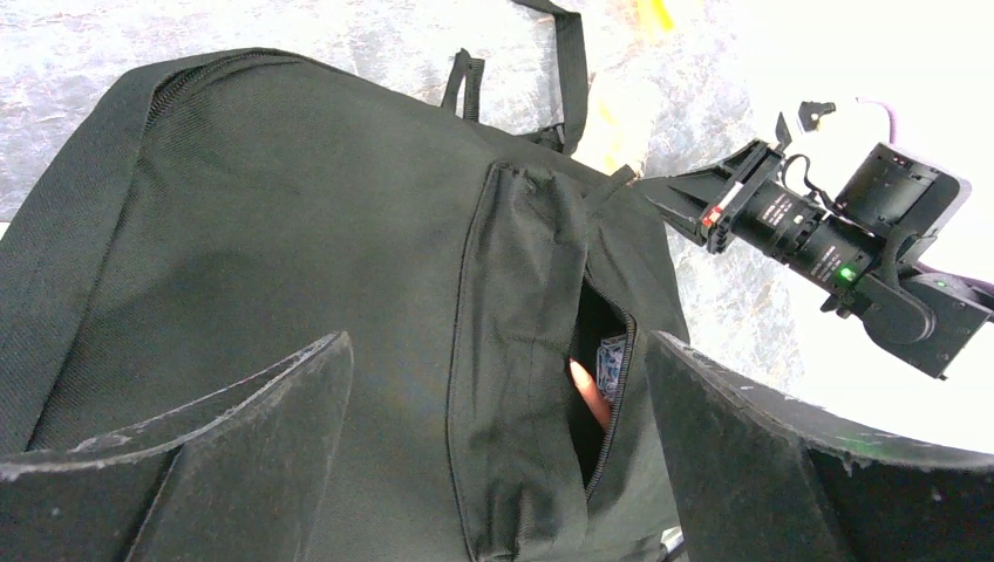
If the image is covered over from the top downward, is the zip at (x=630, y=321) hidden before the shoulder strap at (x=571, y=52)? no
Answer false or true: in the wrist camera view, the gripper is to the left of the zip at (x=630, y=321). true
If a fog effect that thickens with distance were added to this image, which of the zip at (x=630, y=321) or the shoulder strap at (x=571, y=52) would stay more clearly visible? the zip
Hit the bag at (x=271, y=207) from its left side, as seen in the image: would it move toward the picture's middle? yes
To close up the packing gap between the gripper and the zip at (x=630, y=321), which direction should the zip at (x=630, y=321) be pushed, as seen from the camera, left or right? left
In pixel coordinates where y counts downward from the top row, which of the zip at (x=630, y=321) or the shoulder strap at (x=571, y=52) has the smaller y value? the shoulder strap
